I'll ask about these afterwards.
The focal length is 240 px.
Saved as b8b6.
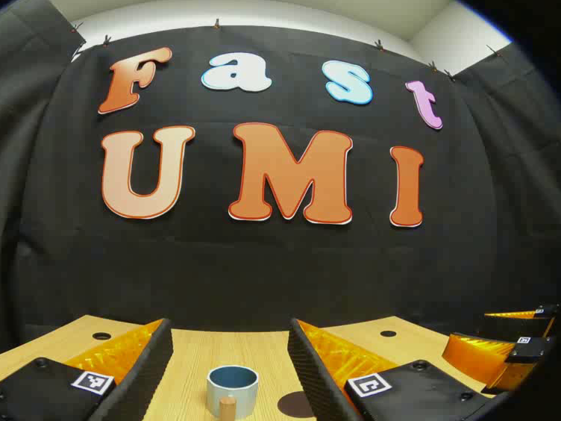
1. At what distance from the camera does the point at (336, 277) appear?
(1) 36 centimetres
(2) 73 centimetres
2
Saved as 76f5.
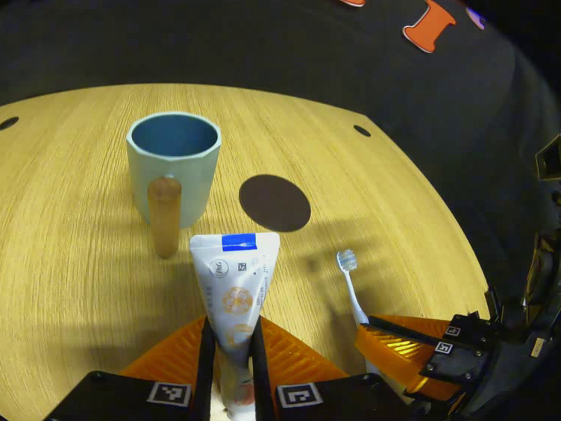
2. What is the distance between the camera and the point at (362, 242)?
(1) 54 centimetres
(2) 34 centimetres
2
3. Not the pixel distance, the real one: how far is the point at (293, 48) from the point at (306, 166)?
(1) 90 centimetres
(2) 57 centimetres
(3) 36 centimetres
3
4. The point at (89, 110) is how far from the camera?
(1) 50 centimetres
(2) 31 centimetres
2
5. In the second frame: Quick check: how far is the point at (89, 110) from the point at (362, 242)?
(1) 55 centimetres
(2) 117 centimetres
1
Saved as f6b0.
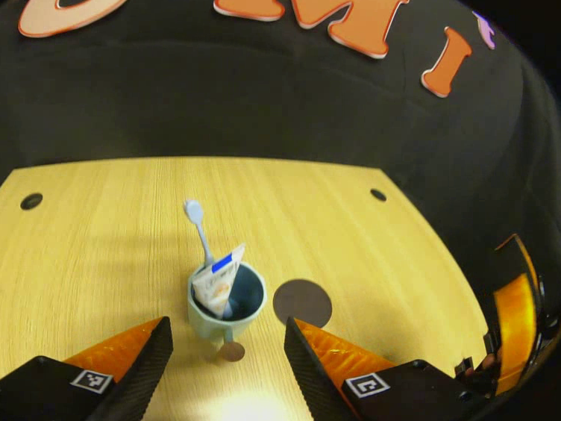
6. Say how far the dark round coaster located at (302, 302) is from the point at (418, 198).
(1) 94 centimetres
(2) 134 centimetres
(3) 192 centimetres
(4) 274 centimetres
1
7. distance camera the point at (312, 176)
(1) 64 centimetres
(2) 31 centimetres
1
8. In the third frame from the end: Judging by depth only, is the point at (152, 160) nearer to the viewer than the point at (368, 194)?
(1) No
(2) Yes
2
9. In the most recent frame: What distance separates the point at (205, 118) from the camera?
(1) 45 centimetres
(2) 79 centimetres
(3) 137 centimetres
1
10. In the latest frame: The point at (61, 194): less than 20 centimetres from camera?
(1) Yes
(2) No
2
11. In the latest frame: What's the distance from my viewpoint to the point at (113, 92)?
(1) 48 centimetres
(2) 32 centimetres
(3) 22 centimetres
2
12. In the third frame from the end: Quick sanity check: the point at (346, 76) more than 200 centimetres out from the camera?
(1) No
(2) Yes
1
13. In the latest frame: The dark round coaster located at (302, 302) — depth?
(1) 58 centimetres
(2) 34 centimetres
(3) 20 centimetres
2
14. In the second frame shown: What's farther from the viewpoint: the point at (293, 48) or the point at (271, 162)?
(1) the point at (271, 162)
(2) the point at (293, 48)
2
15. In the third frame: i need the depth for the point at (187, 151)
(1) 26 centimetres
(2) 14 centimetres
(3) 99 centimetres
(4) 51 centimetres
4
